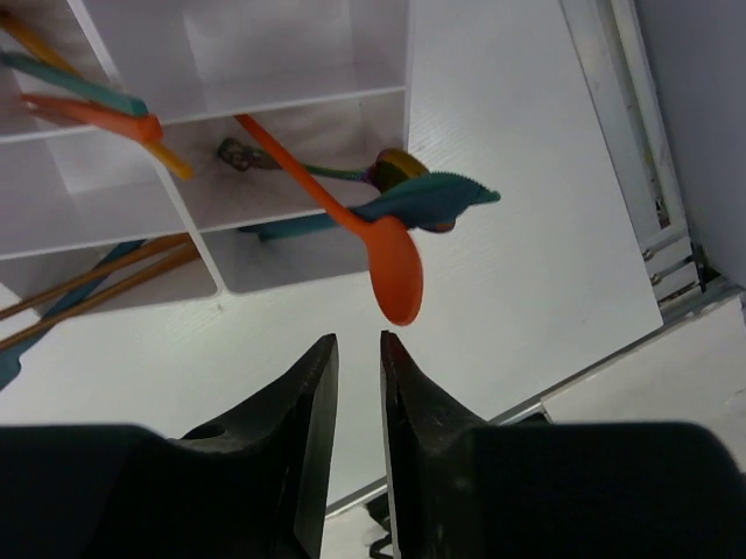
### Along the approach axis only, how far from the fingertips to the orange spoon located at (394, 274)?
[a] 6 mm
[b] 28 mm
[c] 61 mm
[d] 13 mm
[b]

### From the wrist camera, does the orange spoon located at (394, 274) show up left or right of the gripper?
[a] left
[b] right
[b]

